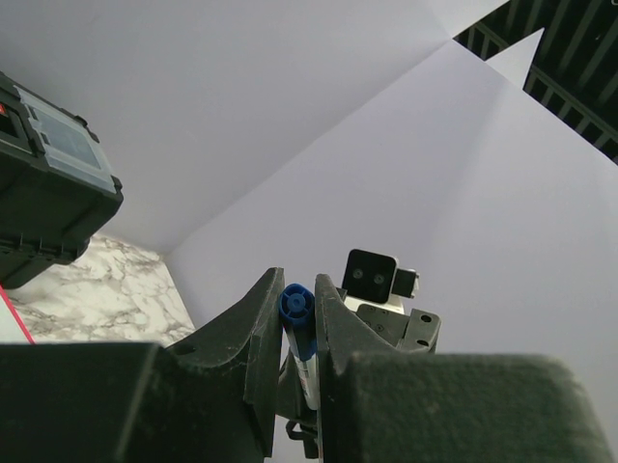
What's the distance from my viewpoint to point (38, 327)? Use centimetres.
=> Looks like 52.9 cm.
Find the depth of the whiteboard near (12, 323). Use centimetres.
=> Looks like 40.2 cm.
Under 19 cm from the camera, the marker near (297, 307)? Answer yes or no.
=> Yes.
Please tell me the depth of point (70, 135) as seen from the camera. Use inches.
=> 19.9 in, roughly.
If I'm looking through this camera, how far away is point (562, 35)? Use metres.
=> About 2.158 m from the camera.
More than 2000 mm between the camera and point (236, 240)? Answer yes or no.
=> No.
